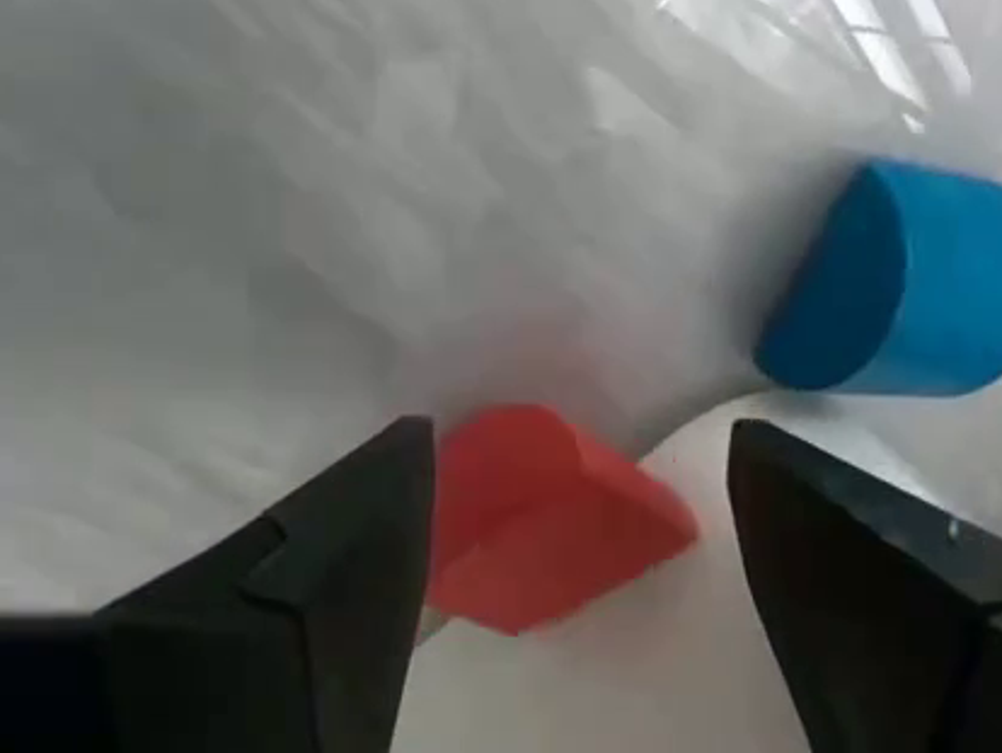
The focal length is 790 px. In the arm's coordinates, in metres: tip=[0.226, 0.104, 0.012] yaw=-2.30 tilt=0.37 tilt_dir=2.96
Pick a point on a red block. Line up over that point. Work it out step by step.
Red block: at (543, 521)
Spot straight below the gripper: (574, 415)
Gap right in the image: about -0.006 m
Gap up in the image: about -0.014 m
Image right, in the arm's axes = (cos(yaw), sin(yaw)) = (cos(-2.30), sin(-2.30)) = (-0.666, -0.746)
Image up, in the arm's axes = (-sin(yaw), cos(yaw)) = (0.746, -0.666)
Move = gap right * image right + gap up * image up = -0.006 * (-0.666, -0.746) + (-0.014) * (0.746, -0.666) = (-0.006, 0.014) m
Target = tip + move = (0.226, 0.104) + (-0.006, 0.014) = (0.220, 0.118) m
Length of the move = sqrt((-0.006)^2 + 0.014^2) = 0.015 m
Lined up to begin with (within 0.02 m)? 0.015 < 0.02, so yes
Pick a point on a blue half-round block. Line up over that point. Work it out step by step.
Blue half-round block: at (906, 282)
Spot straight below the gripper: (574, 415)
Gap right in the image: about 0.048 m
Gap up in the image: about 0.016 m
Image right, in the arm's axes = (cos(yaw), sin(yaw)) = (cos(-2.30), sin(-2.30)) = (-0.666, -0.746)
Image up, in the arm's axes = (-sin(yaw), cos(yaw)) = (0.746, -0.666)
Move = gap right * image right + gap up * image up = 0.048 * (-0.666, -0.746) + 0.016 * (0.746, -0.666) = (-0.020, -0.046) m
Target = tip + move = (0.226, 0.104) + (-0.020, -0.046) = (0.206, 0.058) m
Length of the move = sqrt((-0.020)^2 + (-0.046)^2) = 0.050 m
Lined up to begin with (within 0.02 m)? 0.050 >= 0.02, so no
